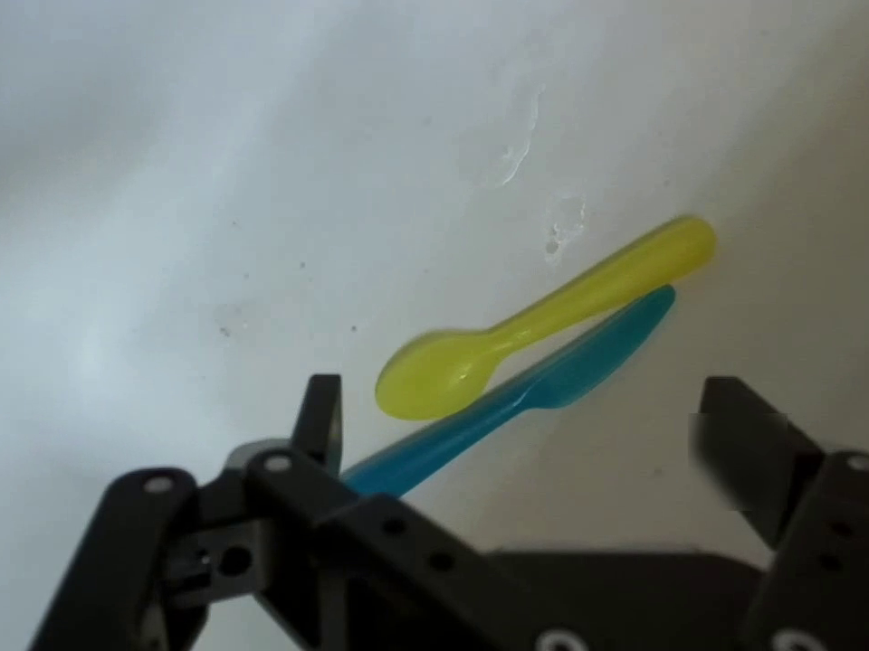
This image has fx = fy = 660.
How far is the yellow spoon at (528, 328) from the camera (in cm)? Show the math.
Physical span ≈ 16.0 cm
Opposite edges: (378, 404), (714, 236)
Span in pixels = √((714 - 378)² + (404 - 236)²) = 376 px
Depth = focal length · physical span / span in pixels = 660 · 16.0 / 376 = 28.1 cm
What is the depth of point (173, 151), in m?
0.241
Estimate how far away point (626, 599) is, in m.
0.086
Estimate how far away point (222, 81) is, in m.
0.236
